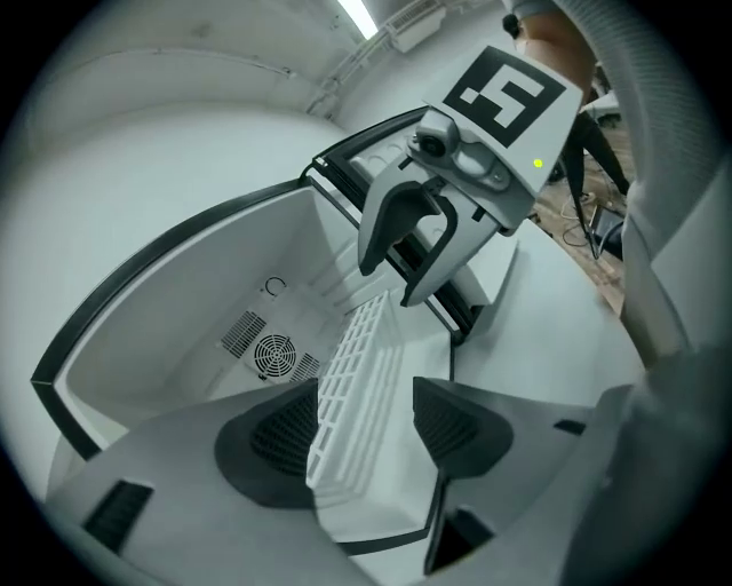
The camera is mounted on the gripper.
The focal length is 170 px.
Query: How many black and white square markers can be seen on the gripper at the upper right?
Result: There is one black and white square marker on it.
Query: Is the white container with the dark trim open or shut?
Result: The white container is open.
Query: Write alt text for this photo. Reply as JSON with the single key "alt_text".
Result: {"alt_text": "Fisheye view from a gripper over an open white container with dark trim, with a second gripper carrying a black and white square marker nearby."}
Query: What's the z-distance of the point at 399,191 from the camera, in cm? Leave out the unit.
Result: 12.8
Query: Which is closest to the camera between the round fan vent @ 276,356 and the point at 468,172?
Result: point at 468,172
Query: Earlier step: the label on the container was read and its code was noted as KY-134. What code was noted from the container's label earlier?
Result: The code noted from the label was KY-134.
